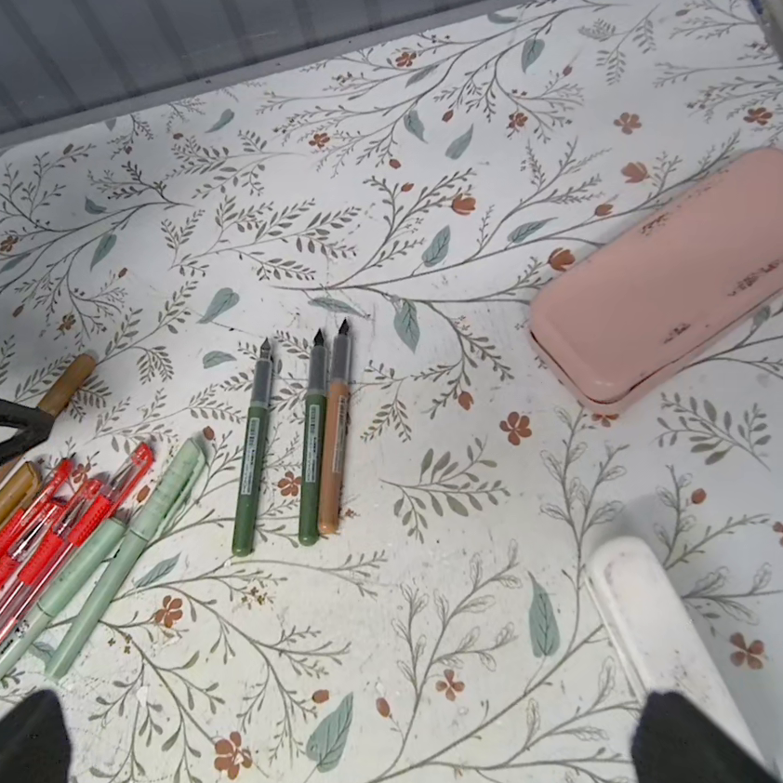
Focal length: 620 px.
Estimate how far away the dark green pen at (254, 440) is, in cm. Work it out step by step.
Physical span ≈ 12.1 cm
Edge pixels: (242, 555), (265, 341)
Apparent span = √((265 − 242)² + (555 − 341)²) = 215 px
Distance = focal length × physical span / apparent span = 620 × 12.1 / 215 = 34.9 cm
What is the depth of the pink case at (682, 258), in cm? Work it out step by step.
Physical span ≈ 7.0 cm
Edge pixels: (651, 216), (732, 326)
Apparent span = √((732 − 651)² + (326 − 216)²) = 137 px
Distance = focal length × physical span / apparent span = 620 × 7.0 / 137 = 31.7 cm
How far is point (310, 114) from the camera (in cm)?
48.0
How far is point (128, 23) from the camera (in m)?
0.512
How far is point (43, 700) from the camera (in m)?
0.086
